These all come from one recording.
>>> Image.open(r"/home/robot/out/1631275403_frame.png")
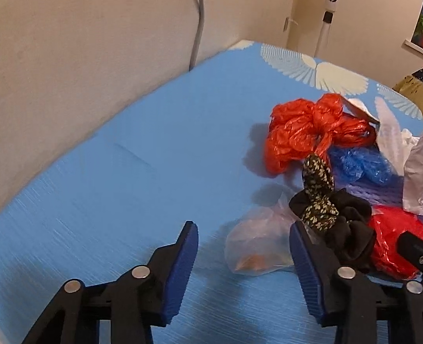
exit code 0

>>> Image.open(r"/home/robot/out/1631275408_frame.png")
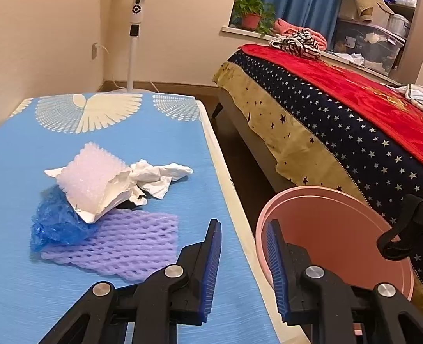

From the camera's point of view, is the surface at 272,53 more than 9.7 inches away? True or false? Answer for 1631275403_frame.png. True
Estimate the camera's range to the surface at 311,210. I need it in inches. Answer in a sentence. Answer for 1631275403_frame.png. From the lens, the surface at 311,210 is about 6.5 inches away.
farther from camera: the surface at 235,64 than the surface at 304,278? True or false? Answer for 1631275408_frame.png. True
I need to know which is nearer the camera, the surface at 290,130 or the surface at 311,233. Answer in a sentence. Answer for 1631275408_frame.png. Measured from the camera, the closer of the surface at 290,130 and the surface at 311,233 is the surface at 311,233.
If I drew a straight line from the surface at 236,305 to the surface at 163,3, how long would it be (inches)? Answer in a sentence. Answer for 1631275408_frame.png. The vector from the surface at 236,305 to the surface at 163,3 has a length of 60.6 inches.
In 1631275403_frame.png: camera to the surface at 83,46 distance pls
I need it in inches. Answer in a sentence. The camera is separated from the surface at 83,46 by 7.0 inches.
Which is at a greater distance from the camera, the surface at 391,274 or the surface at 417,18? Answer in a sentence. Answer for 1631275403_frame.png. Of the surface at 391,274 and the surface at 417,18, the one farther from the camera is the surface at 417,18.
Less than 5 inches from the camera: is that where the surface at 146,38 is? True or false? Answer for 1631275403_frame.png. False
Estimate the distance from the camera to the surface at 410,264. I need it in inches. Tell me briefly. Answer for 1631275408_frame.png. The surface at 410,264 sits 9.6 inches from the camera.
